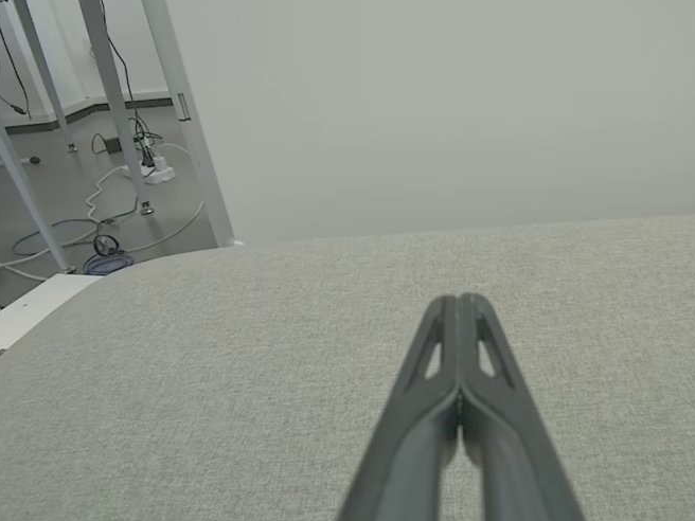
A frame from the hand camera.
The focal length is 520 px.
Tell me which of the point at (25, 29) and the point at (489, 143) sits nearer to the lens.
the point at (489, 143)
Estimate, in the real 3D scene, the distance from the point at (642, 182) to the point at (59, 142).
about 2736 mm
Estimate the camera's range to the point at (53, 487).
about 285 mm
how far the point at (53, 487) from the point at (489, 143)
about 582 mm
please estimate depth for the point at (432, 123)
about 671 mm
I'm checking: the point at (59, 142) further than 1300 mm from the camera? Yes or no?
yes
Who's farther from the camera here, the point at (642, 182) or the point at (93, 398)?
the point at (642, 182)
